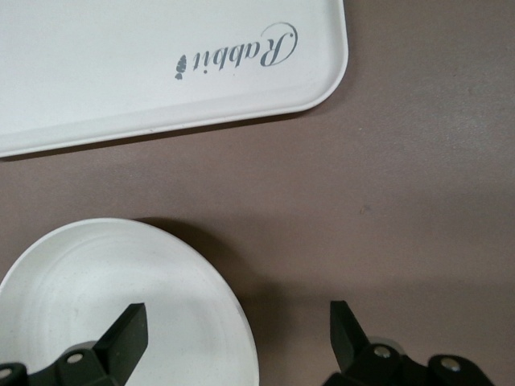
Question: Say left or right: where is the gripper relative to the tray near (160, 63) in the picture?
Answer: right

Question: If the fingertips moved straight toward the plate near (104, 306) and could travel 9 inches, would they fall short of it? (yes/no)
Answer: No

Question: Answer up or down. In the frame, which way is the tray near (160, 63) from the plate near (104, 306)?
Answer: up

